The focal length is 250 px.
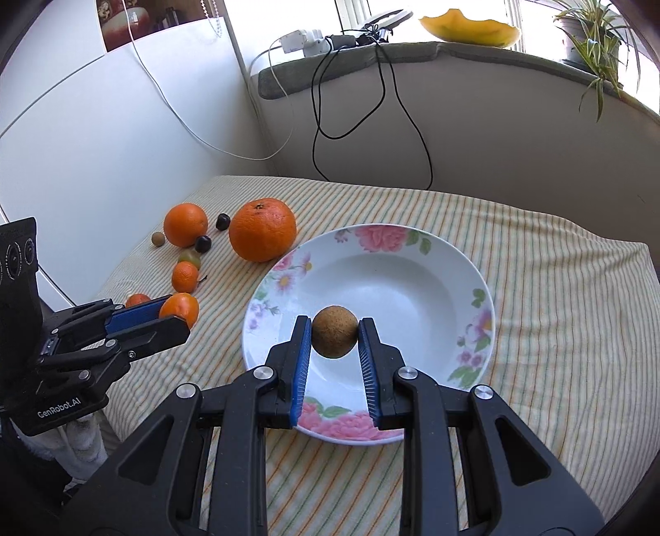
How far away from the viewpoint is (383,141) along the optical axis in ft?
1.517

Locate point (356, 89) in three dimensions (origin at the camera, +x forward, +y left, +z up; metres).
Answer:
(0.400, -0.048, 0.322)

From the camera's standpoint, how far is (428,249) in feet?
0.655

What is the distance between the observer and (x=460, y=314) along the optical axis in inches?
6.21

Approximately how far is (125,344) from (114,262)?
16.55 inches

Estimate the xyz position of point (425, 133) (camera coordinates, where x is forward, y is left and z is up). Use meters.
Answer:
(0.408, -0.175, 0.236)

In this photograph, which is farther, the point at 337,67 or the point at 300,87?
the point at 300,87

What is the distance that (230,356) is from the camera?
0.196 m

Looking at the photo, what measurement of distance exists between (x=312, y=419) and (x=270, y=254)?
0.554ft

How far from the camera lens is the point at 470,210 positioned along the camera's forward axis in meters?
0.256

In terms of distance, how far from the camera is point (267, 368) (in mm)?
79

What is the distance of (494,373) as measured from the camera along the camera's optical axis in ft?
0.453

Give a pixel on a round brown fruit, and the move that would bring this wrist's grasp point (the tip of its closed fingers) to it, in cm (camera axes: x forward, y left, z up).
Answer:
(334, 337), offset (-1.3, 0.0, 0.0)

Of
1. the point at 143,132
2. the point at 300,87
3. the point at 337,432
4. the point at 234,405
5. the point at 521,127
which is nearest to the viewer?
the point at 234,405

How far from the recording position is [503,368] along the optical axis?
0.452ft

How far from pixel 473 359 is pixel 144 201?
1.838 ft

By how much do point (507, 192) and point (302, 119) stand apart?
461 millimetres

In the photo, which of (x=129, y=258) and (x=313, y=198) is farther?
(x=129, y=258)
